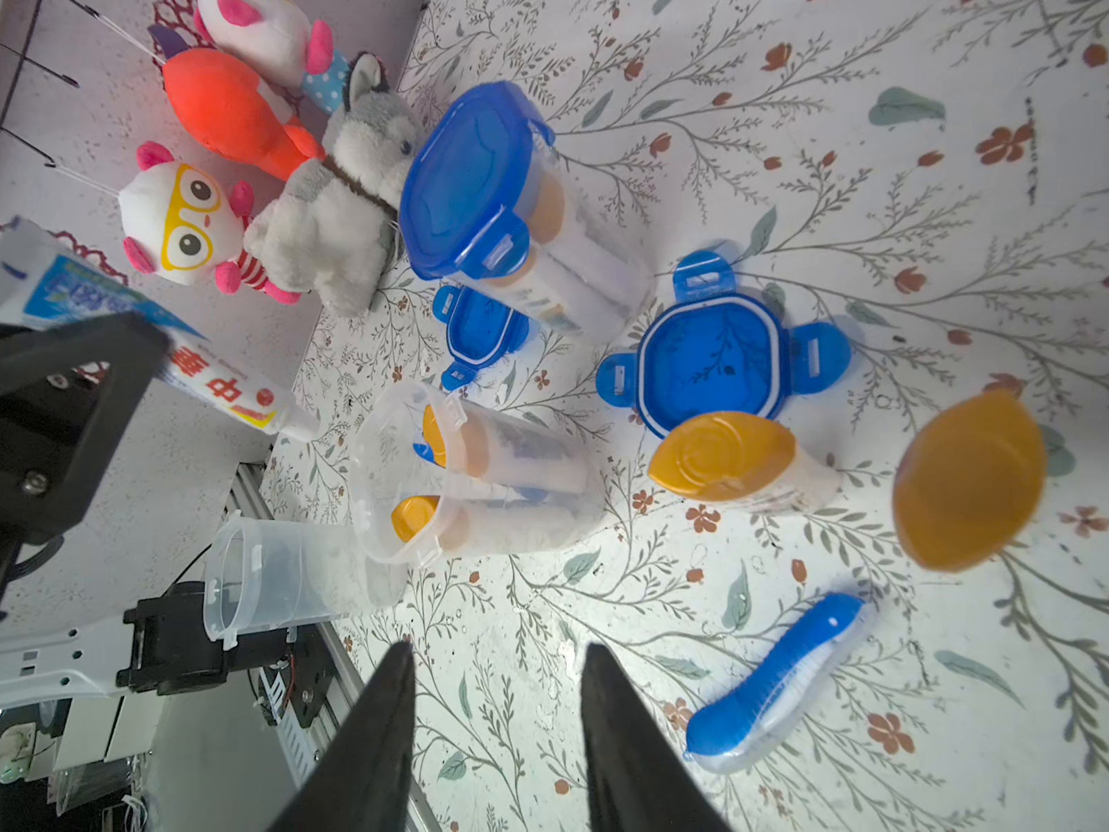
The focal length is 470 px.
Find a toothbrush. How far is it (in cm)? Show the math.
Location: (741, 726)
Endpoints: (699, 763), (859, 615)
Apparent size = sqrt((859 - 699)^2 + (763 - 615)^2) = 218 px
True size: about 9.8 cm
Depth = focal length * true size / apparent size = 470 * 9.8 / 218 = 21.1 cm
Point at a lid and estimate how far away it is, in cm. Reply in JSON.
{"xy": [972, 469], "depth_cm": 10.6}
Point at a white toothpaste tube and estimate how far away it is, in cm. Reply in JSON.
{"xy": [39, 287], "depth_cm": 13.0}
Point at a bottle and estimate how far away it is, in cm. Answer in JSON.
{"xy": [732, 460], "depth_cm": 14.0}
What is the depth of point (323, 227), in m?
0.487
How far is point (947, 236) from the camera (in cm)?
20.8
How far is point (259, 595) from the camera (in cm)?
32.4
